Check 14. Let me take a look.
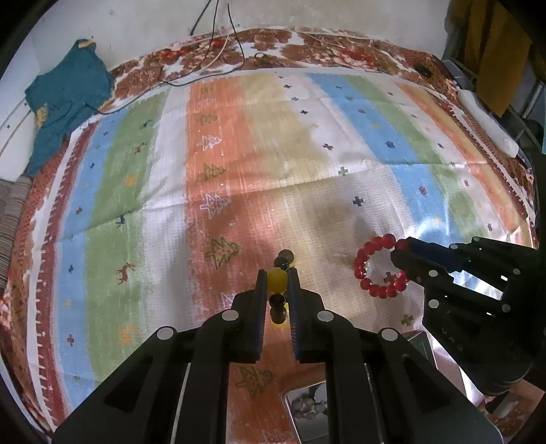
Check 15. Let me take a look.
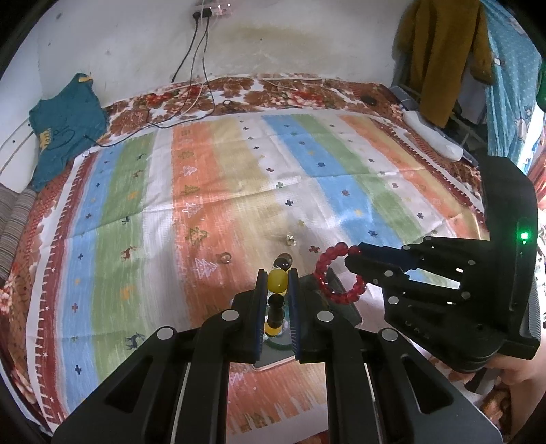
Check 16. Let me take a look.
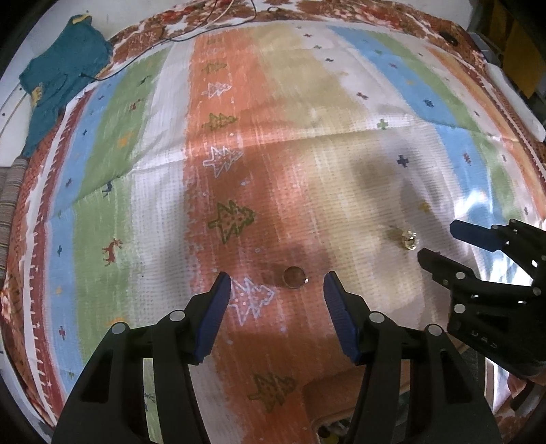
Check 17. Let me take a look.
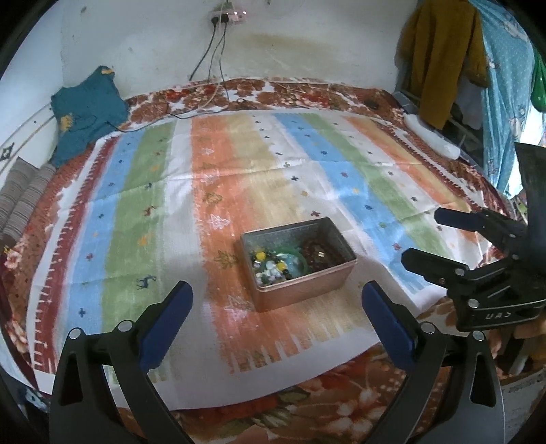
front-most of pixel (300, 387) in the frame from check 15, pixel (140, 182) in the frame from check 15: Pixel (300, 387) in the frame from check 15
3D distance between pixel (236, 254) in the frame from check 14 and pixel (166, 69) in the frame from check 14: 68.1 cm
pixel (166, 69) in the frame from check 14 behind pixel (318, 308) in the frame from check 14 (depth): 39.3 cm
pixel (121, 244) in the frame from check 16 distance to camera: 17.0 cm
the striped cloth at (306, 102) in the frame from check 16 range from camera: 22.3 cm
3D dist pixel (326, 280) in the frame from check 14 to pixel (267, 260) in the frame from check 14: 7.2 cm
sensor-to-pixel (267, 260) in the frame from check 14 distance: 23.7 cm
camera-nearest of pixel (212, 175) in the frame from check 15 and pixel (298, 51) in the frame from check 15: Pixel (212, 175) in the frame from check 15
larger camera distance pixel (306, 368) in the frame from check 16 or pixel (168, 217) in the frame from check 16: Pixel (168, 217) in the frame from check 16
